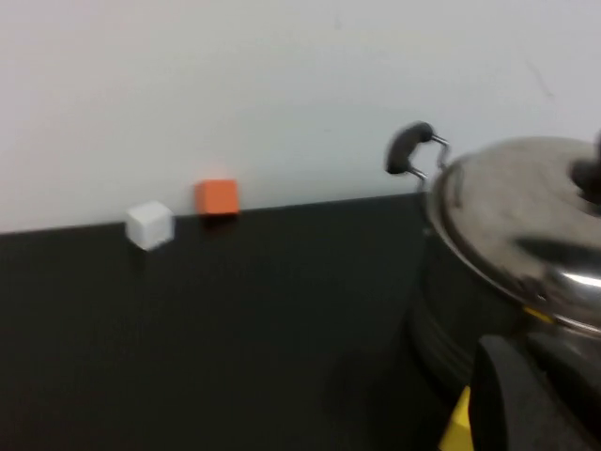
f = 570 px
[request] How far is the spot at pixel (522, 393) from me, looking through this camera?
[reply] Approx. 88 mm
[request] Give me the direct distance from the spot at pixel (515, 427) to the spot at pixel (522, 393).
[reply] Approx. 11 mm
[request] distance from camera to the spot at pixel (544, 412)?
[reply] Approx. 83 mm
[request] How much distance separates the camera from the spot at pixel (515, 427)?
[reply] Approx. 79 mm
